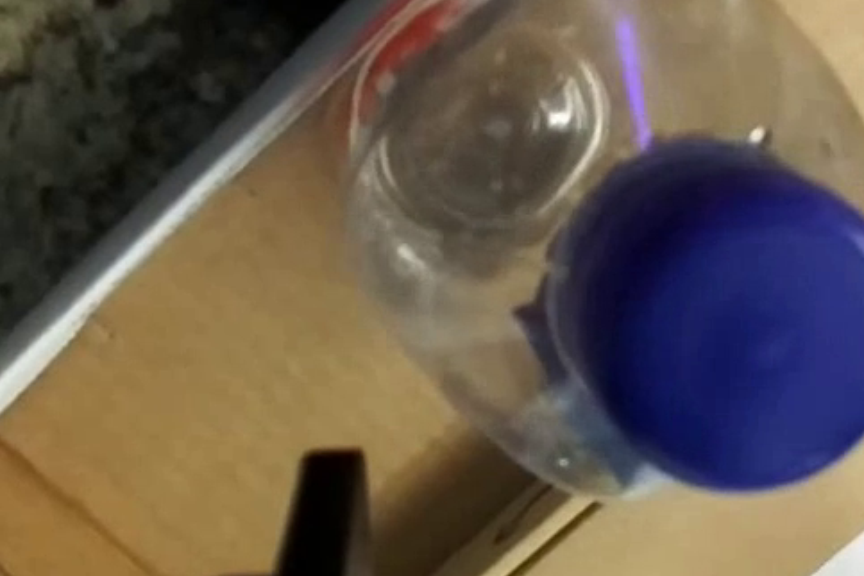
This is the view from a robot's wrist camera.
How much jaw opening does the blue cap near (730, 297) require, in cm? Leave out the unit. 3.3
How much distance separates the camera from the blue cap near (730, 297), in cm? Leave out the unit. 11.4
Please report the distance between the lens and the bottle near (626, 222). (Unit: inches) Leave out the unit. 4.7
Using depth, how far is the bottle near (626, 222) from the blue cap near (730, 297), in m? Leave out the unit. 0.012
